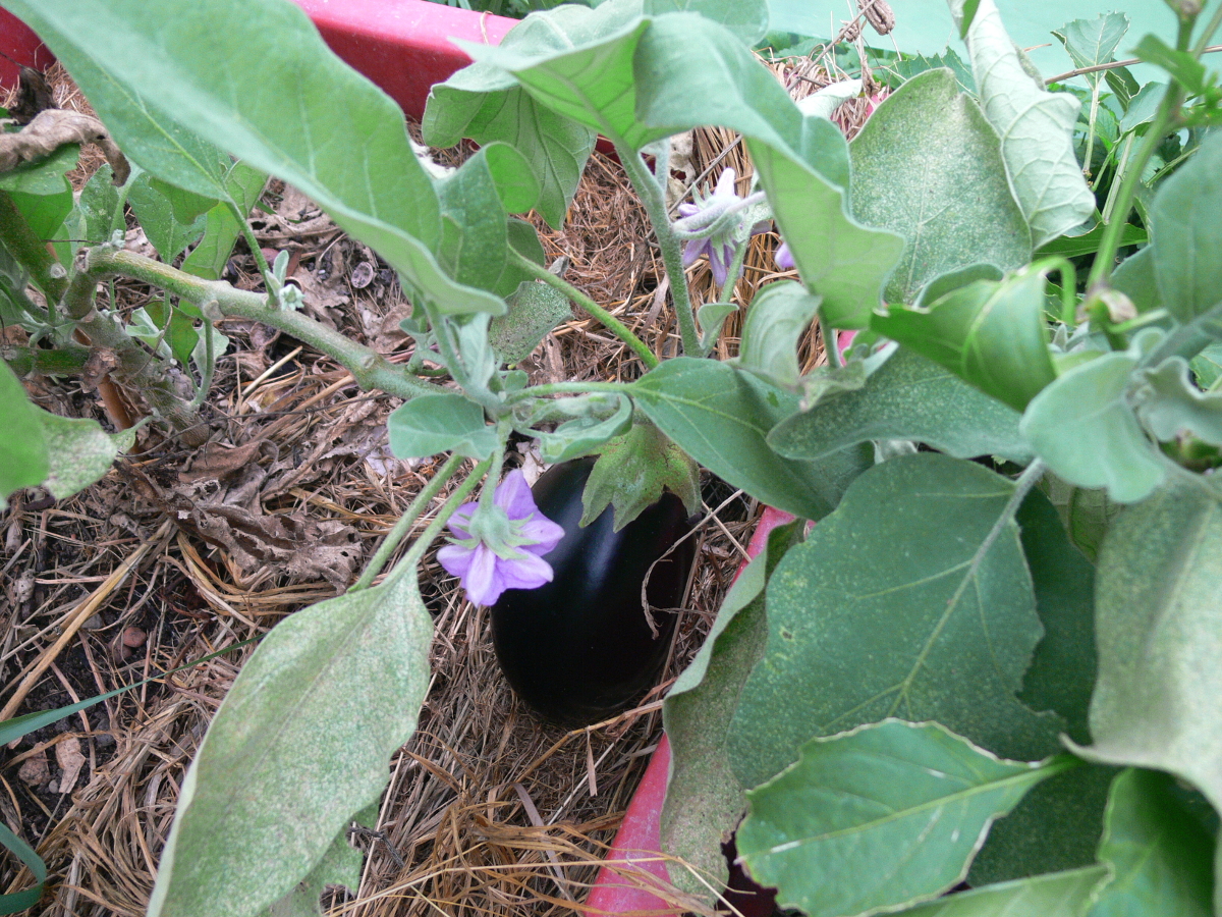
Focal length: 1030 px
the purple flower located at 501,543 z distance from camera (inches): 14.2
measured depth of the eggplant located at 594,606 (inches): 18.2
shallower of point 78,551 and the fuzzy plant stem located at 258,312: fuzzy plant stem located at 258,312
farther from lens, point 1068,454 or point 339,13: point 339,13
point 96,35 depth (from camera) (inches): 8.8
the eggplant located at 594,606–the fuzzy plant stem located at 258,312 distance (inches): 7.4
